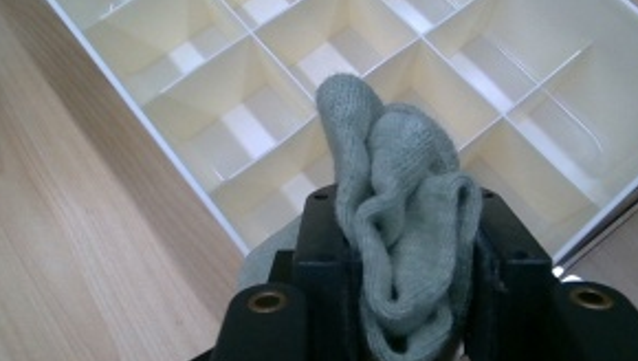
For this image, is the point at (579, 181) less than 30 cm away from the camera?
Yes
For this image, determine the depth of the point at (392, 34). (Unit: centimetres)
26.3 cm
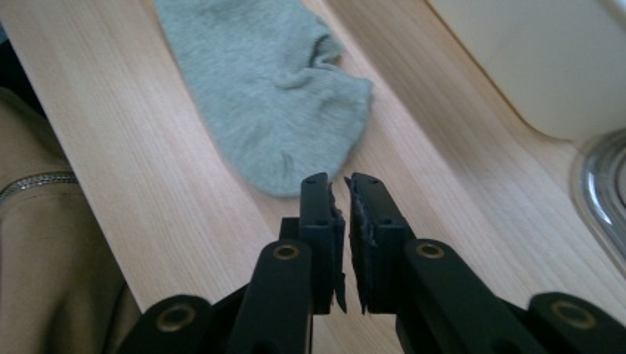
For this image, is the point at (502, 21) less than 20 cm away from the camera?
Yes
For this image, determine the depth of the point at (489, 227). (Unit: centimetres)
15.6 cm
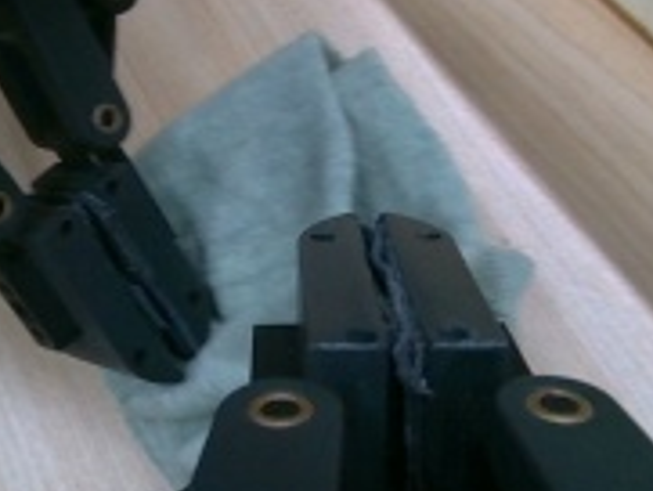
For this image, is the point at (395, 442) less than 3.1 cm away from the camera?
No
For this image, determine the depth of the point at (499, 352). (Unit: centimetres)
6.8 cm
